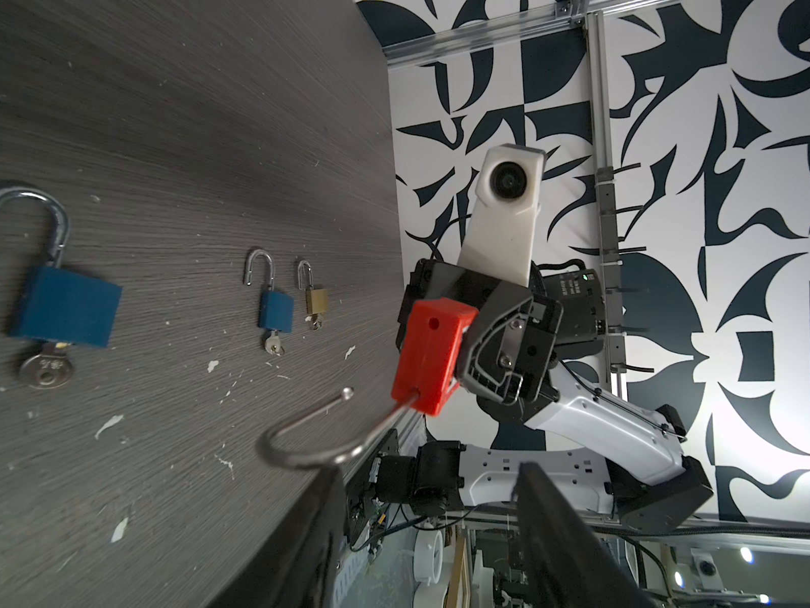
Quick one: lateral offset from the jaws to the smaller blue padlock at [275, 319]? I need it in centimetres. Number only. Use signs: + is right. -14.6
Quick one: lateral offset from the jaws to the large blue padlock at [69, 305]? I need it in centimetres. Number only. Count right as positive. -18.7
Quick one: lateral offset from the jaws to the key at [46, 370]? I need it in centimetres. Number only. Use signs: + is right. -19.3
Camera distance of the large blue padlock at [69, 305]? I need it in centimetres. Number only. 17.9
